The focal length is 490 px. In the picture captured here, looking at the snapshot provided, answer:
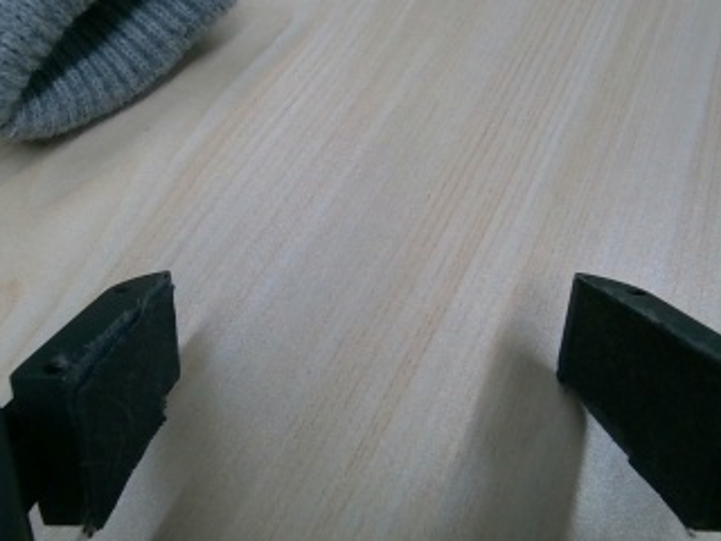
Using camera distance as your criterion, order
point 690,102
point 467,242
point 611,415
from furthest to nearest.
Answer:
1. point 690,102
2. point 467,242
3. point 611,415

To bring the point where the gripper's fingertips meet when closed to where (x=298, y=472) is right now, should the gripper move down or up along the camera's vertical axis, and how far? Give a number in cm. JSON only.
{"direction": "down", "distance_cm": 3.2}

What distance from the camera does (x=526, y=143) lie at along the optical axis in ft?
0.45

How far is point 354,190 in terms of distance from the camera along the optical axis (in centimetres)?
12.7

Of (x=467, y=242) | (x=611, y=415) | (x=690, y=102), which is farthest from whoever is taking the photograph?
(x=690, y=102)

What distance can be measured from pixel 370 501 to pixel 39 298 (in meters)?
0.09

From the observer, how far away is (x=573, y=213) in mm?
128

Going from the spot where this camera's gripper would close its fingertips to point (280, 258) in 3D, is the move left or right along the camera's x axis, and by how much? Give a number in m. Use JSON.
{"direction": "left", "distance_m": 0.021}

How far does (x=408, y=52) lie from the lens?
0.500 ft

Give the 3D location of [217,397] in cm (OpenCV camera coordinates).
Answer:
(-3.0, 2.7, 10.1)

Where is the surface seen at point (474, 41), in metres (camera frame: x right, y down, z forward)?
(0.036, -0.072, 0.156)

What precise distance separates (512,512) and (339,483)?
3.4cm

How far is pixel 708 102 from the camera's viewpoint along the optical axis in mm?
149

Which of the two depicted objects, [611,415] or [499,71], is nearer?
[611,415]

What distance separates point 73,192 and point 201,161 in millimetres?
34

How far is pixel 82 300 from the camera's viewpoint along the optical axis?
108 millimetres

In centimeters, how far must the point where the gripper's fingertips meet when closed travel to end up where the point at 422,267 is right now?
1.6

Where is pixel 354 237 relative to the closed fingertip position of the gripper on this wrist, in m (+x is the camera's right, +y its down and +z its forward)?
(-0.003, -0.016, 0.007)

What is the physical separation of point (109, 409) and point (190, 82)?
109 mm

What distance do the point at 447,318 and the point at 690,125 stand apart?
9.6 centimetres

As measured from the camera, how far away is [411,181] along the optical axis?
0.426 ft

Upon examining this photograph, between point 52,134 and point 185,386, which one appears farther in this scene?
point 52,134

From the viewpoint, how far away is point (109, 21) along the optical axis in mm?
125

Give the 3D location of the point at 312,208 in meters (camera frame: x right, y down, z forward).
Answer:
(-0.013, -0.016, 0.124)

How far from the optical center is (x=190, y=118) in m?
0.14

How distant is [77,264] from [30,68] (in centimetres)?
4.8
